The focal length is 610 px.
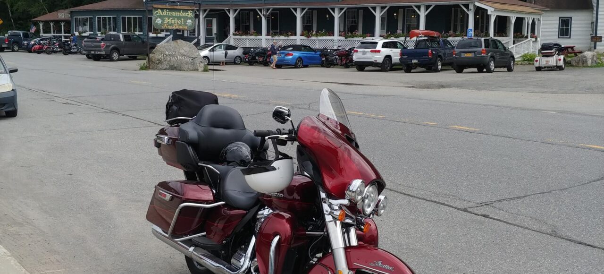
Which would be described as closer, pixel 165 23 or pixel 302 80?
pixel 302 80

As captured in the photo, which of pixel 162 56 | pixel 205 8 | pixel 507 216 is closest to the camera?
pixel 507 216

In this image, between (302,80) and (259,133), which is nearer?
(259,133)

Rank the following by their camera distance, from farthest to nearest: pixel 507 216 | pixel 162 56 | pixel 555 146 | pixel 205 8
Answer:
pixel 205 8
pixel 162 56
pixel 555 146
pixel 507 216

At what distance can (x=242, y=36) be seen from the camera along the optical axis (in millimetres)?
44938

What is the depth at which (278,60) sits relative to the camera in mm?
35062

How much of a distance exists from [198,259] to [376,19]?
35228 millimetres

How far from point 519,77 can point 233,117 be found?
911 inches

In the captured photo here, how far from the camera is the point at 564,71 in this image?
29078 millimetres

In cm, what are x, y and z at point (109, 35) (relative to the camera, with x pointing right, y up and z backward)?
(-1348, 710, -4300)

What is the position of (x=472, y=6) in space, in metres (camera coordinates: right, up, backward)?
(9.43, 7.21, -34.00)

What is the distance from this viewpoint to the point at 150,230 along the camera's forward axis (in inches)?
234

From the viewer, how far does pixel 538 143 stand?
32.5 ft

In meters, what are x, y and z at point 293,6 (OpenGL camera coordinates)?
(-0.58, 8.73, -41.06)

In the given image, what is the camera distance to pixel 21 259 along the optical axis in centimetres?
517

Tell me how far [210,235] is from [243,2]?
42239 millimetres

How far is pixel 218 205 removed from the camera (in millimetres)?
4035

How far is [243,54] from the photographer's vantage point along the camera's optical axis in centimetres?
4062

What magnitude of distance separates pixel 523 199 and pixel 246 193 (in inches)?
156

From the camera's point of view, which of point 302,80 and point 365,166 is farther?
point 302,80

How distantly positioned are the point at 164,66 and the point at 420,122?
22565 millimetres

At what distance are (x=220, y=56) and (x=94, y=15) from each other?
25.2 metres

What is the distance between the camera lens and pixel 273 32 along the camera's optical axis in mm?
46000
